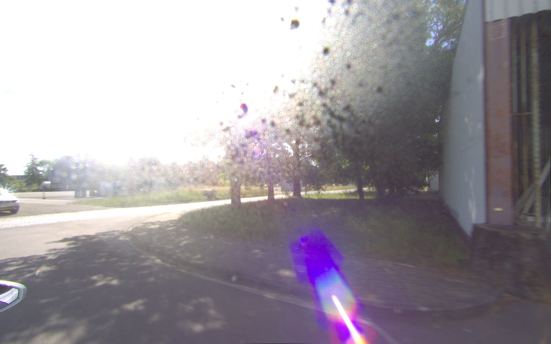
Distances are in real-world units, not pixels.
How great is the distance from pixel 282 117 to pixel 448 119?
22.3ft

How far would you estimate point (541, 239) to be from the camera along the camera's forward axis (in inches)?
136

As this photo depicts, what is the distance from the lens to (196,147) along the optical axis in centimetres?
1498

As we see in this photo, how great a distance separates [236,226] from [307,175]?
1638 centimetres

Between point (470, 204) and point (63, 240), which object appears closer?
point (470, 204)

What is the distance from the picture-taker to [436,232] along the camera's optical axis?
762 cm

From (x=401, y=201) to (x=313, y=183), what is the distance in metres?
5.89

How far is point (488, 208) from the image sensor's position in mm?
4810

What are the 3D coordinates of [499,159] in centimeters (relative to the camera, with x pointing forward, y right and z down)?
(450, 357, -28)

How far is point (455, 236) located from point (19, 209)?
23.6 m

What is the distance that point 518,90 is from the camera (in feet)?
15.2

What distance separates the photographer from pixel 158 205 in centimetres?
2159

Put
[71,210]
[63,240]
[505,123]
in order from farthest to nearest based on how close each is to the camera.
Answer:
[71,210]
[63,240]
[505,123]

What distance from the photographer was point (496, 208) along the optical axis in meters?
4.51

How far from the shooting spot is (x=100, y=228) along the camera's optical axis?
34.1 feet

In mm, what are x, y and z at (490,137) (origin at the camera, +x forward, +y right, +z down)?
(4580, 3496, -625)

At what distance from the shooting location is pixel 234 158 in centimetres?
1454

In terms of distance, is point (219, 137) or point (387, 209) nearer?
point (219, 137)

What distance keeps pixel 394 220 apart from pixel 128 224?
10.1 m

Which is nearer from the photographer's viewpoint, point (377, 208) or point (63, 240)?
point (63, 240)

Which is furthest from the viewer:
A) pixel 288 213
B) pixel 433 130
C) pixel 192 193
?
pixel 192 193

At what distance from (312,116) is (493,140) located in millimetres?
6462

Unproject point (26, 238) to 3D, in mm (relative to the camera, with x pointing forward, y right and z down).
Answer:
(8287, -7329, 1738)
